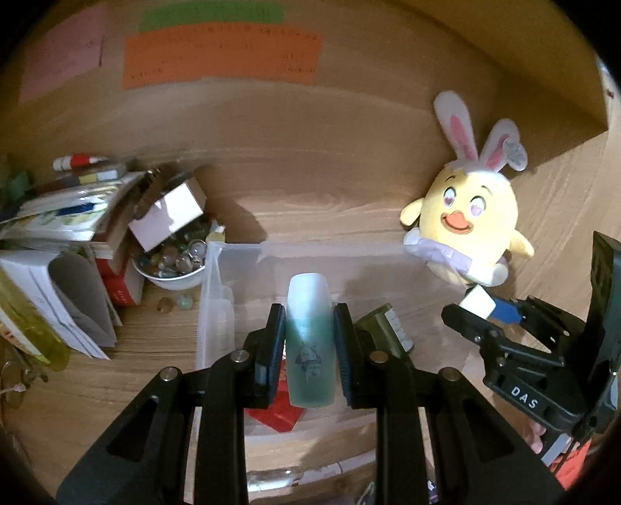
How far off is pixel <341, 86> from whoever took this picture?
8.5 inches

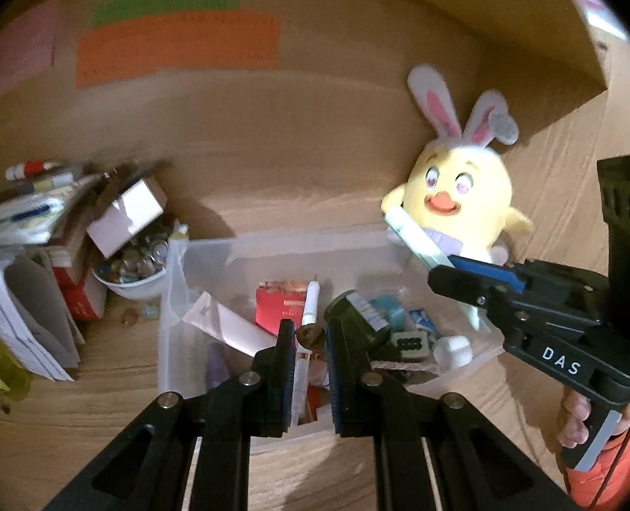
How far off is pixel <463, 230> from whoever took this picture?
10.8 inches

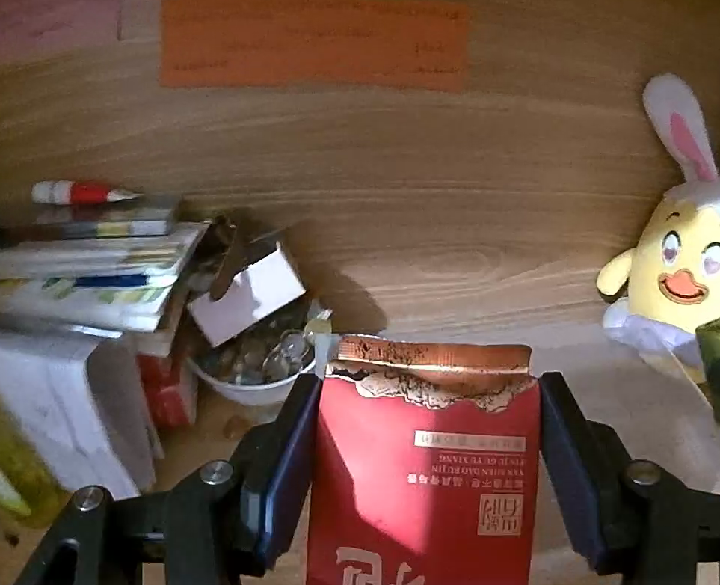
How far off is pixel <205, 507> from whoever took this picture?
2.8 inches

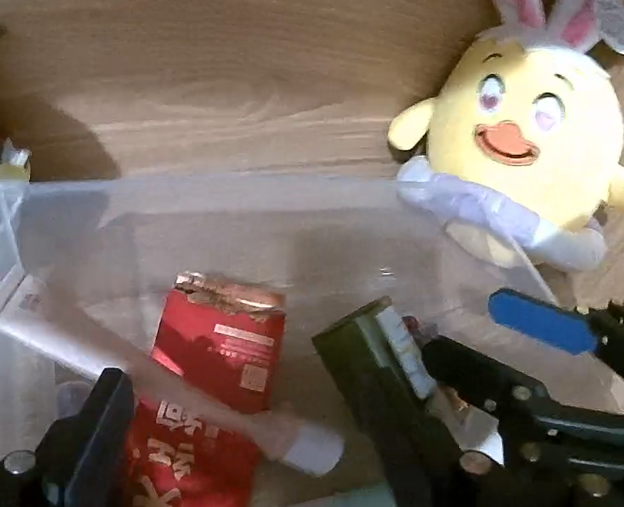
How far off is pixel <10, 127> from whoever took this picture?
8.0 inches

